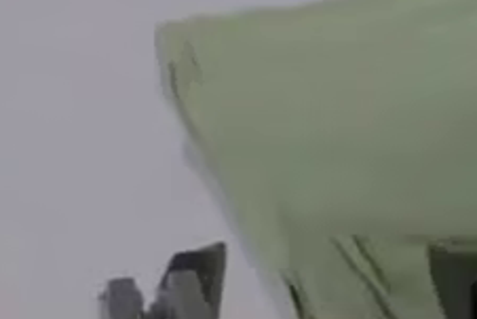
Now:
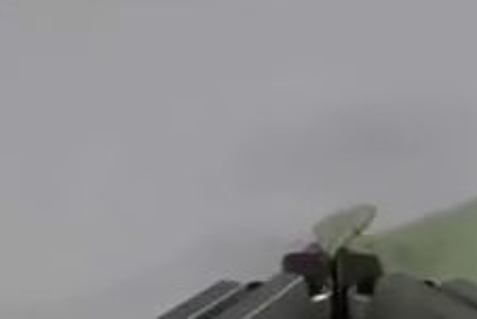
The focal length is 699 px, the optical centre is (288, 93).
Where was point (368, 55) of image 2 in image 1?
out of view
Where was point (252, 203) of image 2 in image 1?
[220, 0]
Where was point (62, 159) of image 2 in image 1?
out of view
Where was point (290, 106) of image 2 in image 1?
out of view
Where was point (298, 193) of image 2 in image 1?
out of view
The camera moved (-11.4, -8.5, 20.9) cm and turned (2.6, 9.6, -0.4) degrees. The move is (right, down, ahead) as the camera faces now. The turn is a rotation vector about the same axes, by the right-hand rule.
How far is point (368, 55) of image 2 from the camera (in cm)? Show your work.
Same point in image 1: out of view, so can't triangulate
Depth: about 34.5 cm
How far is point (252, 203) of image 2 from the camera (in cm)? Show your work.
Same point in image 1: (220, 0)
Lens distortion: small
Corrected for the turn = (220, 0) rotated by (-2.6, -9.6, 0.4) degrees = (100, 29)
Parallax in y = 29 - 203 = -174 px
Pixels from centre = 29 - 93 = -64 px
Depth = (focal length * move down - pixels from centre * move ahead) / parallax = (699 * (-8.5) - (-64) * 20.9) / (-174) = (-5941.5 - (-1337.6)) / (-174) = -4603.9 / (-174) = 26.5 cm
